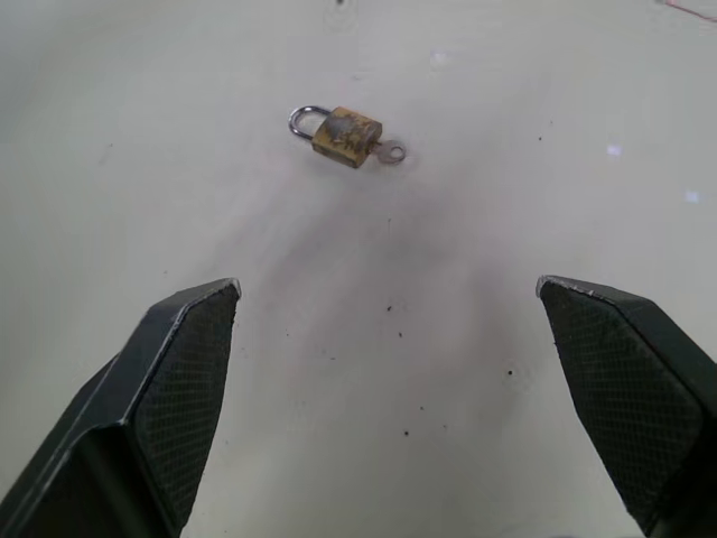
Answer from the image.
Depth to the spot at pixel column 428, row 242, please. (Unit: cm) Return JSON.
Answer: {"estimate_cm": 15.6}
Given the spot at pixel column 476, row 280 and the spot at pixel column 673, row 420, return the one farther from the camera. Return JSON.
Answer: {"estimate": "spot at pixel column 476, row 280"}
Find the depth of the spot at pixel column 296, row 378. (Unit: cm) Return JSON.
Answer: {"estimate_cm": 13.6}
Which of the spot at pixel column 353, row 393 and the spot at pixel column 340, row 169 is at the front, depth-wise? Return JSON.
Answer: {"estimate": "spot at pixel column 353, row 393"}
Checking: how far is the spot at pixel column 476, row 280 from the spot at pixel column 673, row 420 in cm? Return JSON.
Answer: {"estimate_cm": 8.8}
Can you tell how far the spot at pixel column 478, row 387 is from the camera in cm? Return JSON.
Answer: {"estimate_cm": 13.0}
